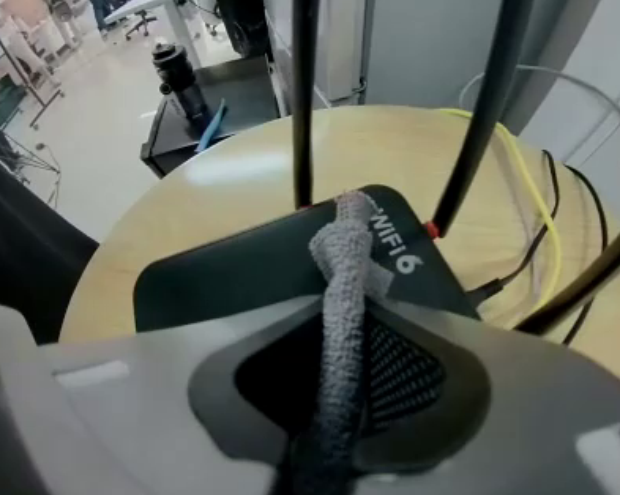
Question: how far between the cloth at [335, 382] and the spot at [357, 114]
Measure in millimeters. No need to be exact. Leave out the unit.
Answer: 236

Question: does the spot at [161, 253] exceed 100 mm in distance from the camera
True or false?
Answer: true

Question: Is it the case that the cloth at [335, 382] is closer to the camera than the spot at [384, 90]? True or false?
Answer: true

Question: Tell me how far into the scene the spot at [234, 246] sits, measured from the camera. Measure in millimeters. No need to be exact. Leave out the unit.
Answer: 136

